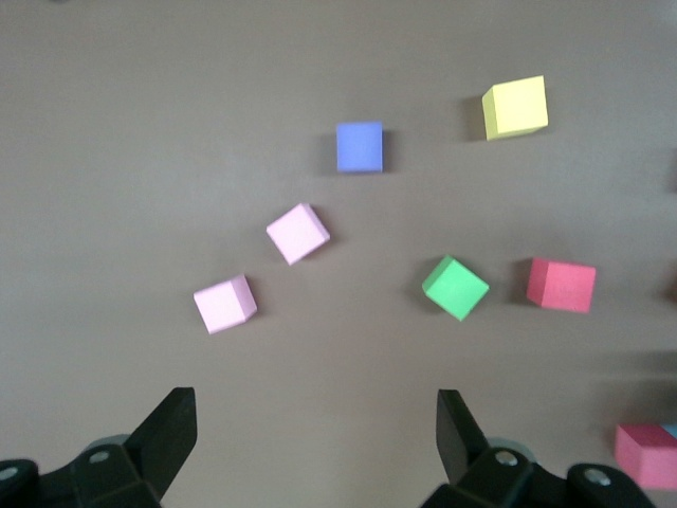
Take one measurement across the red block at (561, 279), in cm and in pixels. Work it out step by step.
Actual span ≈ 6.2 cm
Opposite edges: (556, 309), (564, 263)
Apparent span = √((564 − 556)² + (309 − 263)²) = 47 px
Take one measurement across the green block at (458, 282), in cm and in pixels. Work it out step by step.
Actual span ≈ 6.3 cm
Opposite edges: (440, 306), (469, 269)
Apparent span = √((469 − 440)² + (306 − 269)²) = 47 px
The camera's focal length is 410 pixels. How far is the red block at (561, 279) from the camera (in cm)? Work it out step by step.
Distance from the camera = focal length × actual span / apparent span = 410 × 6.2 / 47 = 54.1 cm
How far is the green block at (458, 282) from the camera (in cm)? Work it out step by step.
Distance from the camera = focal length × actual span / apparent span = 410 × 6.3 / 47 = 55.0 cm
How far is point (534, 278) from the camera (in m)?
0.58
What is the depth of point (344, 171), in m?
0.58
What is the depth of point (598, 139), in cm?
56.9
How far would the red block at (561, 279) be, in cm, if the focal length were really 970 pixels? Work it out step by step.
Distance from the camera = focal length × actual span / apparent span = 970 × 6.2 / 47 = 128.0 cm
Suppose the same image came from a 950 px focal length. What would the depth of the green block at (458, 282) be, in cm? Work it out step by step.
Distance from the camera = focal length × actual span / apparent span = 950 × 6.3 / 47 = 127.3 cm
